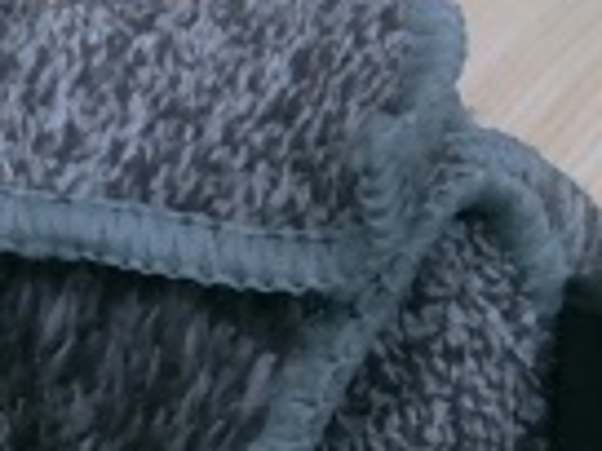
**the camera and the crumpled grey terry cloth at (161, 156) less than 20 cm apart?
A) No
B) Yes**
B) Yes

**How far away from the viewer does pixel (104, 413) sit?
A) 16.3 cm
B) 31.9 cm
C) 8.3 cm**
C) 8.3 cm

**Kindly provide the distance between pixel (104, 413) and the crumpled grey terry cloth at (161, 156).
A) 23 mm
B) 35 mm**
A) 23 mm

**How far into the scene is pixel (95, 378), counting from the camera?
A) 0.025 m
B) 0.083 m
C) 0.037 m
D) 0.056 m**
B) 0.083 m

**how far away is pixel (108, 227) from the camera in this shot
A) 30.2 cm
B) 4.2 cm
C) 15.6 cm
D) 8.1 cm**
D) 8.1 cm

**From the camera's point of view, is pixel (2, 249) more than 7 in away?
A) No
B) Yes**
A) No

